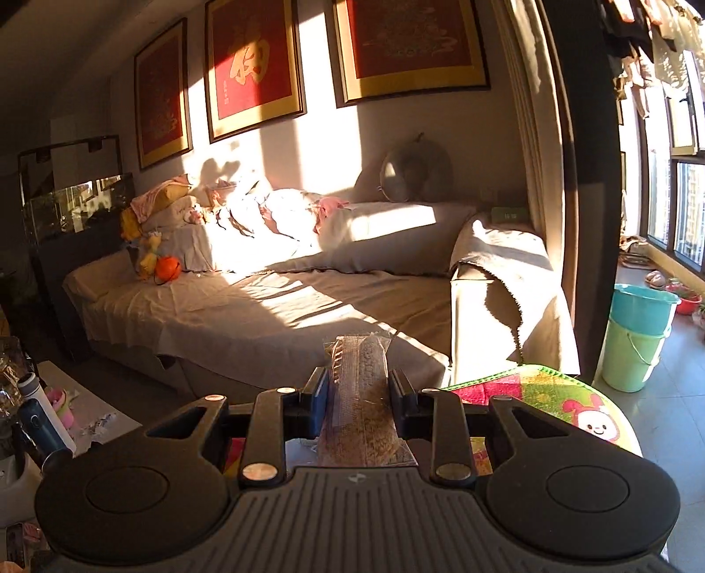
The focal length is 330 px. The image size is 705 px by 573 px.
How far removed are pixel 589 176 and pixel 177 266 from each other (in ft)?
6.60

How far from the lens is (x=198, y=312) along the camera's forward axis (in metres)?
1.21

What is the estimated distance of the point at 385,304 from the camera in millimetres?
1051

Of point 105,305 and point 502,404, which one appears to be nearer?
point 502,404

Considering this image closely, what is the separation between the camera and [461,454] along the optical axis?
0.06m

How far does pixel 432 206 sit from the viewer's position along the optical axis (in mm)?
1254

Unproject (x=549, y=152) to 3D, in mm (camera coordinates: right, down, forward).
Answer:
(579, -440, 796)

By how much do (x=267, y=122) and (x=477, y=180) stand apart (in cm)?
114.5

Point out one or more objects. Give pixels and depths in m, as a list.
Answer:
- packet [364,397]: 0.131 m

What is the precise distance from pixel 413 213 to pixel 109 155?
259.1 cm

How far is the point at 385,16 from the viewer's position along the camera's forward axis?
1122 millimetres

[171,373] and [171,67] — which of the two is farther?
[171,67]

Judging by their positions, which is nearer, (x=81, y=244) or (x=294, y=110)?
(x=294, y=110)

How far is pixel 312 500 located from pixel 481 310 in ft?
2.26

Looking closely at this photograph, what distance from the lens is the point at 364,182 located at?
1.52 m

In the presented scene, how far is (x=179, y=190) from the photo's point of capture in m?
1.84

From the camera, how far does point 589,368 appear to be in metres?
1.14

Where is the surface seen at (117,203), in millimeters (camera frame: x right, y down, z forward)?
(-2000, -793, 2131)
